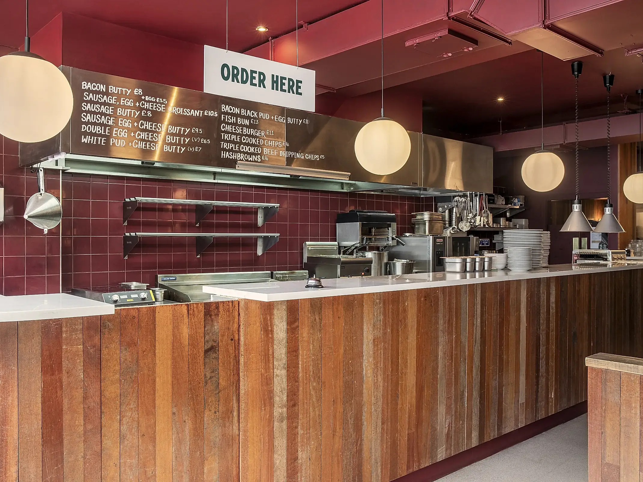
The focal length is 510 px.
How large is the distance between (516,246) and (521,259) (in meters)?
0.12

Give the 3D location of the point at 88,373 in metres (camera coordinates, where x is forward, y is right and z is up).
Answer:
(2.21, -1.01, -0.57)

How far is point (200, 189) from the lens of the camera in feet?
16.0

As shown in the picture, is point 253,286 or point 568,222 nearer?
point 253,286

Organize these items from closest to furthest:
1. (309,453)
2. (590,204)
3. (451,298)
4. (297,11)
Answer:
(309,453) → (451,298) → (297,11) → (590,204)

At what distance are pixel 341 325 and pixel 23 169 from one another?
3020mm

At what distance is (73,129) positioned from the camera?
362 cm

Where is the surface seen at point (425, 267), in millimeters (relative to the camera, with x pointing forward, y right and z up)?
(6339, 1278, -324)

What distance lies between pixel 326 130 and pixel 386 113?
4.01 feet

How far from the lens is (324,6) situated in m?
4.07

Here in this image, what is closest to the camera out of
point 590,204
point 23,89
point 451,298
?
point 23,89

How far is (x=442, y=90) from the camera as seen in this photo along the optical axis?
6.37m

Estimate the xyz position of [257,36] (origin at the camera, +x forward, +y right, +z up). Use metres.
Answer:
(4.62, -0.57, 1.84)

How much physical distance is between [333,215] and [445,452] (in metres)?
3.24

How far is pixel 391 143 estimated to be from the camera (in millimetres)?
3297

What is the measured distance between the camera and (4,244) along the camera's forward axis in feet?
13.2

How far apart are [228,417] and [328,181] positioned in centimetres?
352

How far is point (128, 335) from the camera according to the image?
231 centimetres

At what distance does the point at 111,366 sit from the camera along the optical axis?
7.41 ft

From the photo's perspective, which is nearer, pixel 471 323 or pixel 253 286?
pixel 253 286

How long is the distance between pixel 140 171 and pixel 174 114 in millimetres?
680

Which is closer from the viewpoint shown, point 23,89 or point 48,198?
point 23,89

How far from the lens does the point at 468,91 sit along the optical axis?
6422 mm
